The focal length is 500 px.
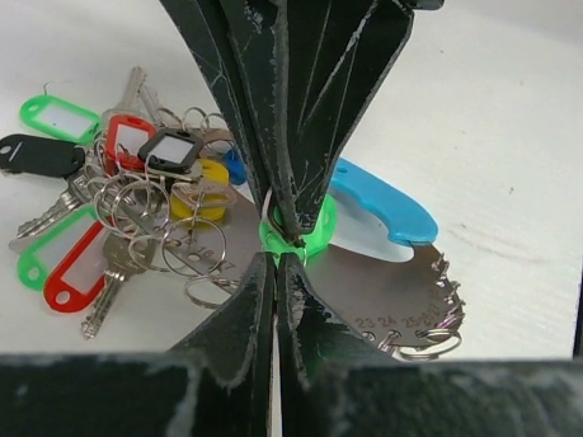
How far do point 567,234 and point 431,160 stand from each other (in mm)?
81

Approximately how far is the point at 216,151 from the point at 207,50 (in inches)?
3.44

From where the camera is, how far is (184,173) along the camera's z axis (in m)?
0.20

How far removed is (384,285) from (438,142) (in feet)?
0.46

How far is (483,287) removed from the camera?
9.67 inches

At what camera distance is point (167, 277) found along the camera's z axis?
230mm

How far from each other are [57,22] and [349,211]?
212 mm

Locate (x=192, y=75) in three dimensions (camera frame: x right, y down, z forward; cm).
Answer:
(-5.8, -8.4, 28.6)

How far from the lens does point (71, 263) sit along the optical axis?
0.737ft

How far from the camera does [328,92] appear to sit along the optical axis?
14.8 cm

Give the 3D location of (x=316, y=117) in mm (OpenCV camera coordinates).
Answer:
(8, -31, 150)

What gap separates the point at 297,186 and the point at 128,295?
113mm

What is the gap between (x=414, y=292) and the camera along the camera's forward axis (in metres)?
0.17

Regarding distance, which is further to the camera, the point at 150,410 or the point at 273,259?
the point at 273,259

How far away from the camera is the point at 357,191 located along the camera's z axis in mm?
236

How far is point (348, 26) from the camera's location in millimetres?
141

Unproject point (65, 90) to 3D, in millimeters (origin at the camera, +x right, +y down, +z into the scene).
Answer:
(-127, -71, 272)

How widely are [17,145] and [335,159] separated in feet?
0.58

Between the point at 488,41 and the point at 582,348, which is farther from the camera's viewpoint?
the point at 488,41

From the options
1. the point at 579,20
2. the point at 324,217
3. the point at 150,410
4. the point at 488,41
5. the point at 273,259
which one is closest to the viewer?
the point at 150,410

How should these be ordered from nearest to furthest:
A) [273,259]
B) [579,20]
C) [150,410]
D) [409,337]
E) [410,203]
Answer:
[150,410] < [273,259] < [409,337] < [410,203] < [579,20]

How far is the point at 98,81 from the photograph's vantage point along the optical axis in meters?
0.28

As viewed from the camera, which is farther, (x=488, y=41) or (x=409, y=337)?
(x=488, y=41)
